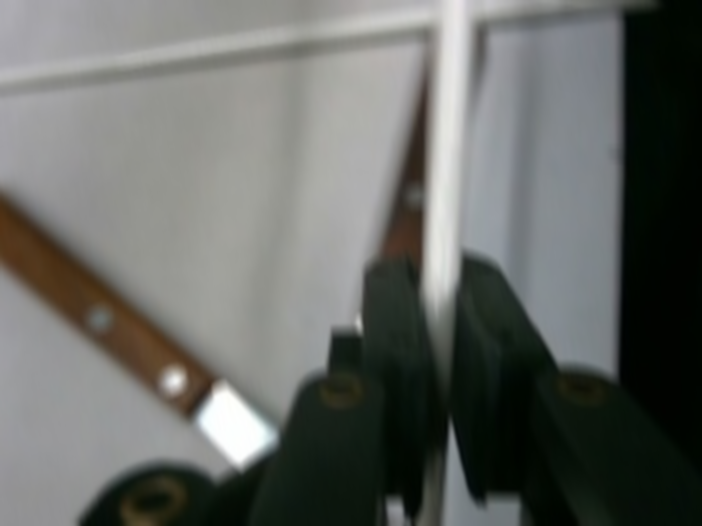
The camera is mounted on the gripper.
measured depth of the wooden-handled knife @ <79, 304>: 16.1 centimetres
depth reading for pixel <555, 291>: 16.1 centimetres
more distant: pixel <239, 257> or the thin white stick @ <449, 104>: pixel <239, 257>
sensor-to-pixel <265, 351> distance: 16.3 centimetres
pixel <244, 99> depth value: 18.4 centimetres
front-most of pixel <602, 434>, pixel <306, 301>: pixel <602, 434>
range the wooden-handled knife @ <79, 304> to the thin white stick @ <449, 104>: 12.1 centimetres
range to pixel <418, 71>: 18.2 centimetres
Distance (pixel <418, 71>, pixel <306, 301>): 8.3 centimetres
